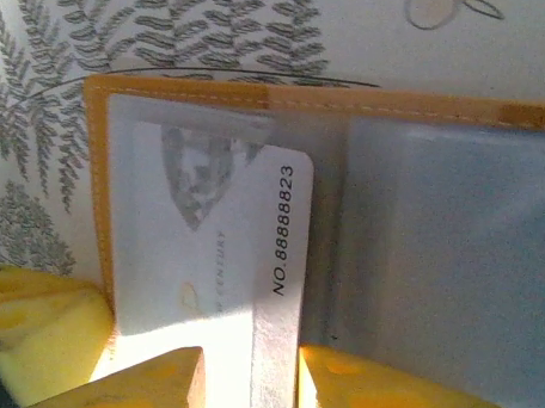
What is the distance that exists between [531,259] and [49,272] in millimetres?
152

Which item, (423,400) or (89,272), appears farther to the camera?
(89,272)

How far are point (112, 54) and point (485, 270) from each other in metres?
0.106

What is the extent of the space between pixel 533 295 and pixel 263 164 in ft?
0.164

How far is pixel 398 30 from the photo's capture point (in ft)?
0.280

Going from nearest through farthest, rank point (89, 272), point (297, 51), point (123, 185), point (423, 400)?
point (423, 400), point (297, 51), point (123, 185), point (89, 272)

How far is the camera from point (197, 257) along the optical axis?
0.106m

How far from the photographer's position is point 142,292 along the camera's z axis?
12.2 cm

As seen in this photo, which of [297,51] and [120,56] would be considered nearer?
[297,51]

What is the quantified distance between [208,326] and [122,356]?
43mm

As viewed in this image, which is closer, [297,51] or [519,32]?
[519,32]

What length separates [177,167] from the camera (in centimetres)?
10.5

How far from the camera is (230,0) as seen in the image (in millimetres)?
103

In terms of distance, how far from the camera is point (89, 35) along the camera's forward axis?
130 mm

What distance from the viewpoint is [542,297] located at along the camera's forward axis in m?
0.074

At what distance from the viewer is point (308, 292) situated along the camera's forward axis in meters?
0.095

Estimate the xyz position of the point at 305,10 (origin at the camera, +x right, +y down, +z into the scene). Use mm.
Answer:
(7, -39, 94)

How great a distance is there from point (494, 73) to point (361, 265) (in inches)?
1.58

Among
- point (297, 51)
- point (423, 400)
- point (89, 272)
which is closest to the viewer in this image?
point (423, 400)

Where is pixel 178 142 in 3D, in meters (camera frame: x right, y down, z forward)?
(-0.021, -0.014, 0.103)

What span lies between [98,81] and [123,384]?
0.089 m

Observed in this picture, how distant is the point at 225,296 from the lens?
0.103 metres

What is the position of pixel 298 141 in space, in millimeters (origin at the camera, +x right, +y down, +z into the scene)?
(5, -12, 89)
